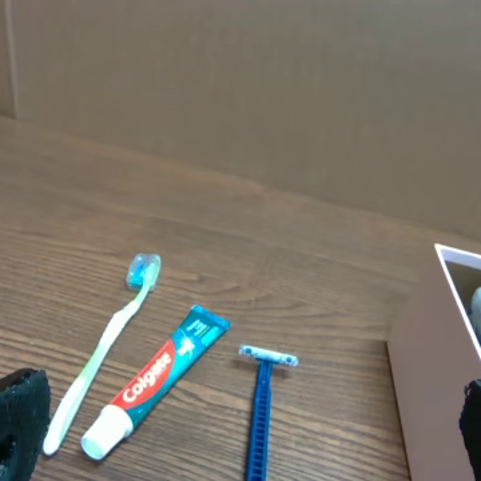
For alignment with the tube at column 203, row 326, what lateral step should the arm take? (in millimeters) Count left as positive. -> +38
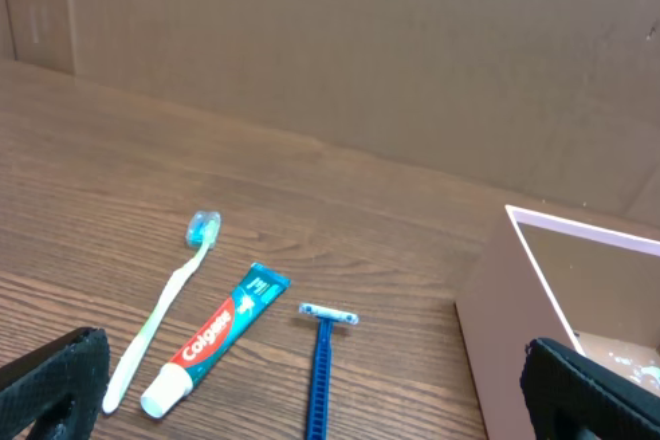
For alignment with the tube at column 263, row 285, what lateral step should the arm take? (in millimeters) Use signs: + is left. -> +38
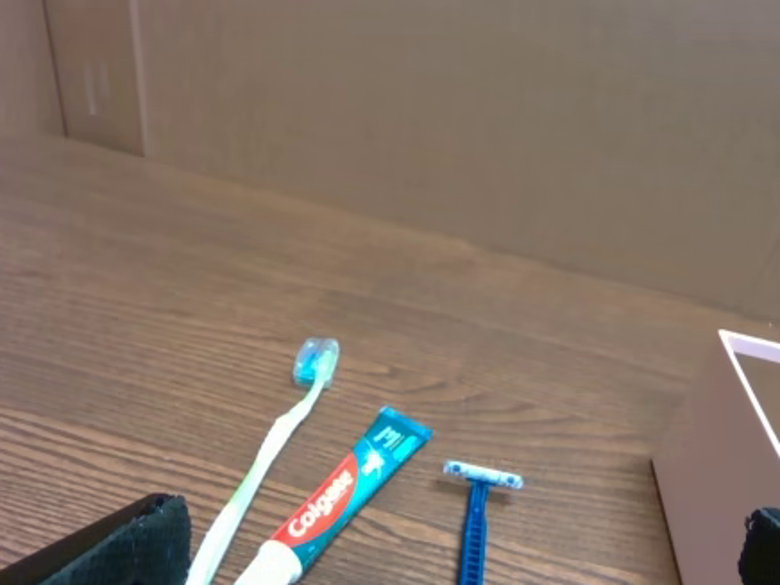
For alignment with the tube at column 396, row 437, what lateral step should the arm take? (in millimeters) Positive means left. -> +38
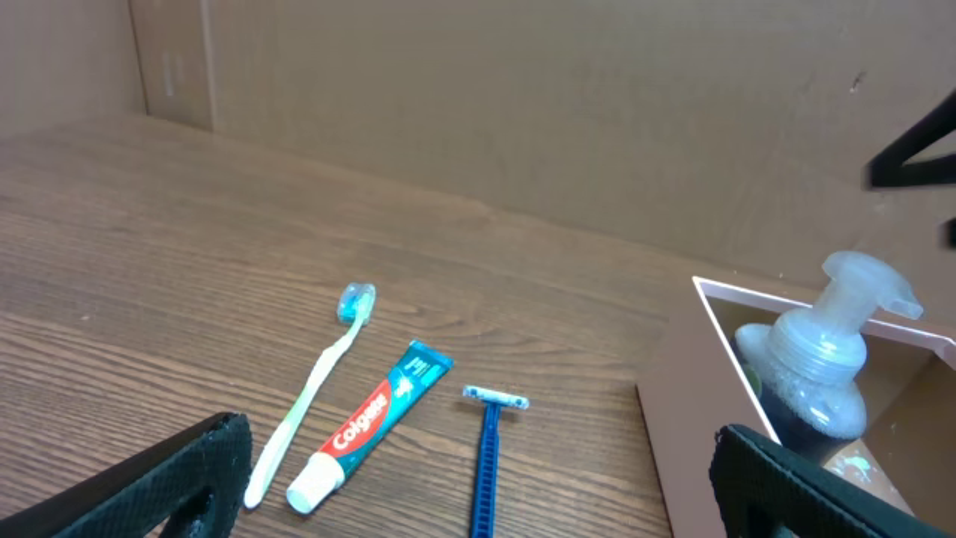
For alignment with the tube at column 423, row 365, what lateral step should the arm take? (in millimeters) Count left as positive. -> +38
